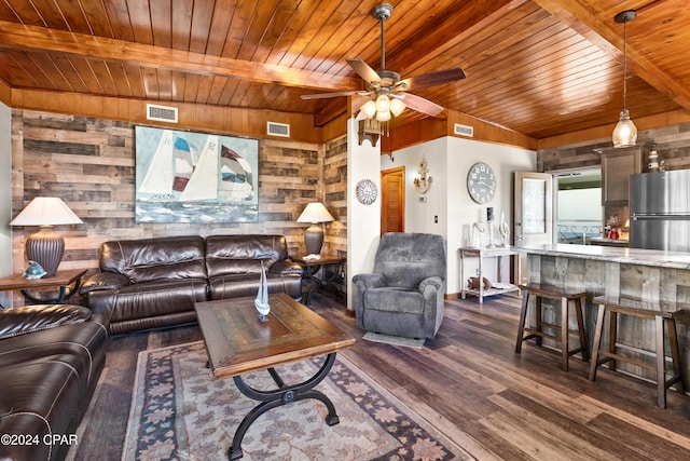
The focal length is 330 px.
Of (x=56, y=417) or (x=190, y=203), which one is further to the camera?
(x=190, y=203)

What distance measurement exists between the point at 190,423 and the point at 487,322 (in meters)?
3.18

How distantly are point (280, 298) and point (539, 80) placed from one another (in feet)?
12.4

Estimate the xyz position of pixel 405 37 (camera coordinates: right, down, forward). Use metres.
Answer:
(0.57, -1.79, 3.11)

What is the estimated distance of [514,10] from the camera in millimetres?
2656

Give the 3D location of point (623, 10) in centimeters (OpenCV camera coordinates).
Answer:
(216, -170, 259)

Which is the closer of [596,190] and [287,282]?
[287,282]

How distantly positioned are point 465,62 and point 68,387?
13.5 feet

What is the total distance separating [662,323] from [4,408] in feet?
11.3

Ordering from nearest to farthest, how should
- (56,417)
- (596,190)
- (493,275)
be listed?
1. (56,417)
2. (493,275)
3. (596,190)

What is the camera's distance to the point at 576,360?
287 centimetres

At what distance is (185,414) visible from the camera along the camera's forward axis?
2088 mm

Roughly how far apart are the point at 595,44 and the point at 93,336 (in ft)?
15.0

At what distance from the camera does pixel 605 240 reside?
16.5 ft

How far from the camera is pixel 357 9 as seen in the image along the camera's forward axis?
2.65 metres

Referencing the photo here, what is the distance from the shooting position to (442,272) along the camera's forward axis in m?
3.59

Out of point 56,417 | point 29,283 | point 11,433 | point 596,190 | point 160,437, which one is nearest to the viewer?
point 11,433

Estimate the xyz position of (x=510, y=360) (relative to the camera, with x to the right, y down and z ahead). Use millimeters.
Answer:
(1414, 1105, 2859)

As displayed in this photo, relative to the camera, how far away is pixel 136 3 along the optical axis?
8.25ft

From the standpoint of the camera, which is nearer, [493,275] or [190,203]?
[190,203]

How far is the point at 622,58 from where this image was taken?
314cm

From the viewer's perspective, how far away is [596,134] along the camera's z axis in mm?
5184

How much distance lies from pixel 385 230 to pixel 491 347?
393cm
